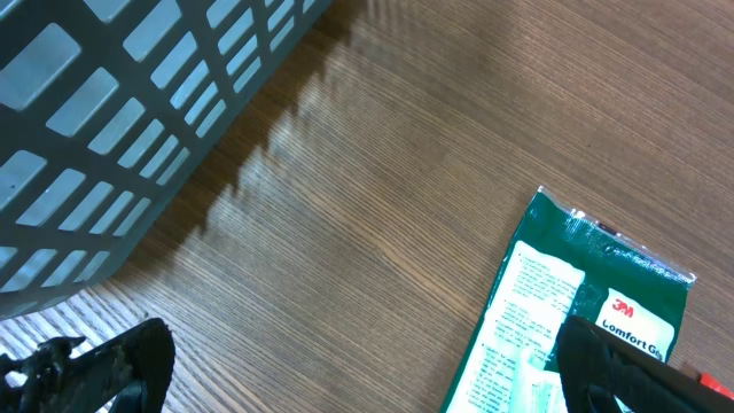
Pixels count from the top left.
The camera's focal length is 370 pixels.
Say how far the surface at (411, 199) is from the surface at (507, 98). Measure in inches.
About 4.7 inches apart.
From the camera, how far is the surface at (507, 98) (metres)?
Close to 0.305 metres.
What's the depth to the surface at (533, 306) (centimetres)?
I'd estimate 25.7 centimetres.
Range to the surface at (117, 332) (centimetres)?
Its depth is about 24.7 centimetres.
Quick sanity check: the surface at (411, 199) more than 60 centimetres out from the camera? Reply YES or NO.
NO
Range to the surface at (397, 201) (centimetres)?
Roughly 28.0 centimetres.
